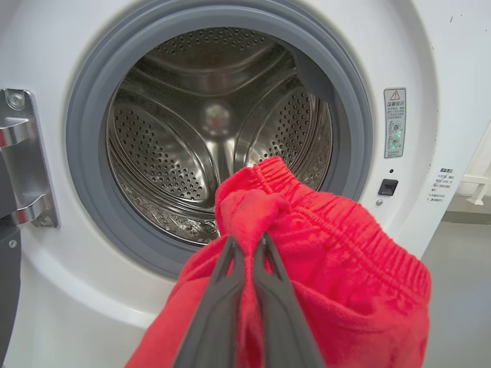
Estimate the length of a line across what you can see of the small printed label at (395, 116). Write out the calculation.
Actual span: about 7.5 cm
Endpoints: (395, 88), (395, 157)
Apparent span = 157 - 88 = 69 px
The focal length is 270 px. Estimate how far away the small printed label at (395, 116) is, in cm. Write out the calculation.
Depth = focal length * actual span / apparent span = 270 * 7.5 / 69 = 29.3 cm
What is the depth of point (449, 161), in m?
0.32
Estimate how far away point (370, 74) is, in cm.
26.4
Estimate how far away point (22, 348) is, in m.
0.33
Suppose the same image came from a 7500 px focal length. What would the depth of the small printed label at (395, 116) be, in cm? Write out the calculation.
Depth = focal length * actual span / apparent span = 7500 * 7.5 / 69 = 815.2 cm
